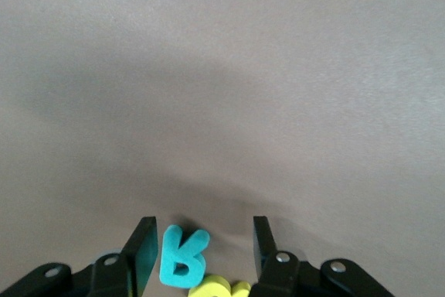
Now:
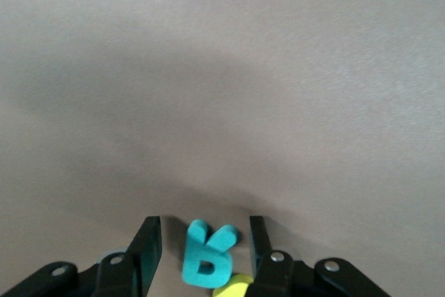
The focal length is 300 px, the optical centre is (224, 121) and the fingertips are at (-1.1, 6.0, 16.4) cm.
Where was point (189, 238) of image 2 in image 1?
[165, 242]
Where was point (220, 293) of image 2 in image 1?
[194, 293]
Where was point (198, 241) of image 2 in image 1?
[173, 245]
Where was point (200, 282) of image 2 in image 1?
[176, 283]
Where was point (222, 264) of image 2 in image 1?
[196, 266]
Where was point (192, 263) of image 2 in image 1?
[168, 265]
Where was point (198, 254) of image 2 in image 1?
[174, 256]
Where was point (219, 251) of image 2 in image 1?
[192, 254]
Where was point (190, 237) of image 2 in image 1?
[166, 240]
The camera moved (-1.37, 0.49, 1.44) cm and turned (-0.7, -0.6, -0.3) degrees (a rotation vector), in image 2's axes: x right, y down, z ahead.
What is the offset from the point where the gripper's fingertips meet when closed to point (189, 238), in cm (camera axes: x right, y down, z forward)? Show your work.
Match in image 1: (165, 242)
Lens distortion: small
With the camera's turn undone = (165, 242) rotated by (0.7, 0.6, 0.3) degrees = (168, 237)
Shift in x = 168 - 189 = -21 px
Pixels from centre = 168 - 224 = -56 px
Depth = (focal length * move right - pixels from centre * move ahead) / shift = (300 * (-1.37) - (-56) * 1.44) / (-21) = (-411 - (-80.64)) / (-21) = -330.36 / (-21) = 15.7 cm
Right of the camera = (x - centre x) * depth / focal length = (189 - 224) * 15.7 / 300 = -1.8 cm
Down from the camera = (y - centre y) * depth / focal length = (238 - 121) * 15.7 / 300 = 6.1 cm
Offset = (right, down, depth) - fingertips = (-1.8, 6.1, 15.7) - (-1.1, 6.0, 16.4) = (-0.7, 0.1, -0.7) cm
Between the fingers? yes
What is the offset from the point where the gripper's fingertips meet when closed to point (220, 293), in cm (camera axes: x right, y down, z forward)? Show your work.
Match in image 1: (194, 293)
Lens distortion: small
With the camera's turn undone = (194, 293) rotated by (0.7, 0.6, 0.3) degrees = (196, 288)
Shift in x = 196 - 220 = -24 px
Pixels from centre = 196 - 224 = -28 px
Depth = (focal length * move right - pixels from centre * move ahead) / shift = (300 * (-1.37) - (-28) * 1.44) / (-24) = (-411 - (-40.32)) / (-24) = -370.68 / (-24) = 15.4 cm
Right of the camera = (x - centre x) * depth / focal length = (220 - 224) * 15.4 / 300 = -0.2 cm
Down from the camera = (y - centre y) * depth / focal length = (293 - 121) * 15.4 / 300 = 8.8 cm
Offset = (right, down, depth) - fingertips = (-0.2, 8.8, 15.4) - (-1.1, 6.0, 16.4) = (0.9, 2.8, -1.0) cm
Between the fingers? no
